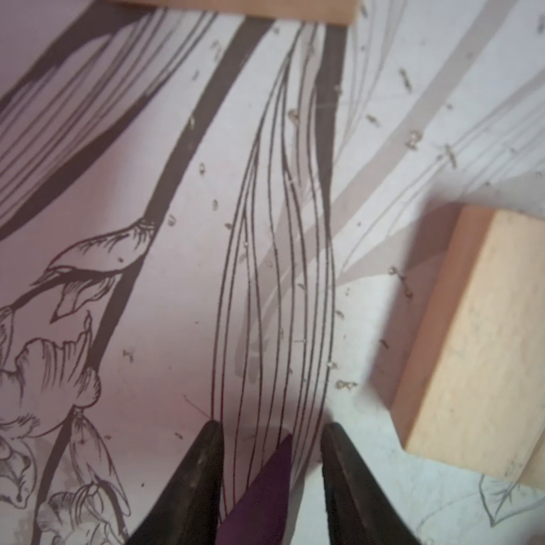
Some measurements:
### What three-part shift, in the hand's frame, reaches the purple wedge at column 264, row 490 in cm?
left: 0.3; down: 1.1; back: 0.8

